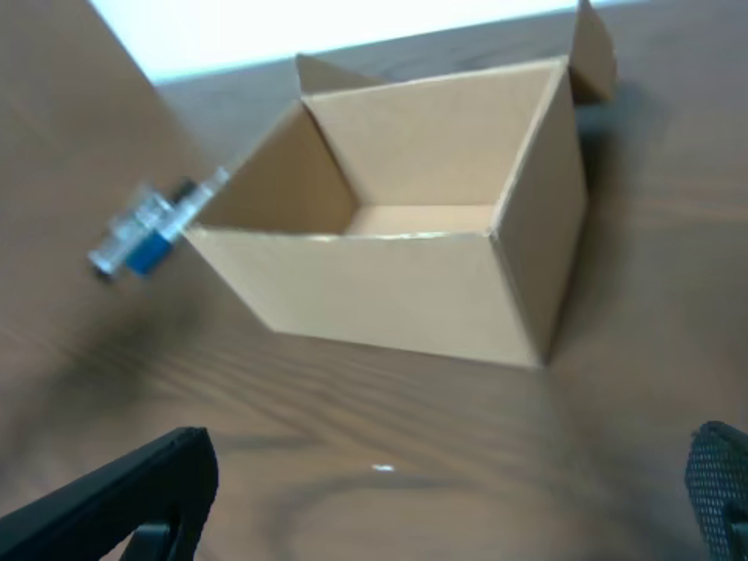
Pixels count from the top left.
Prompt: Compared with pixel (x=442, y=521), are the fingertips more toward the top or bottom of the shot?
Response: The fingertips are closer to the top edge than pixel (x=442, y=521).

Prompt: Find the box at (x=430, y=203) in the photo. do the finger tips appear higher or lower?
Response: The finger tips are lower in the photo.

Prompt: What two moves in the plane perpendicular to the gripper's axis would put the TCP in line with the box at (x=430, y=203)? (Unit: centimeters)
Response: It's 1.3 cm left and 3.7 cm down in the gripper's frame.

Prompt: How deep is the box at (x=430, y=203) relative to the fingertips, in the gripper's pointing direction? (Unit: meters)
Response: 0.302 m forward.

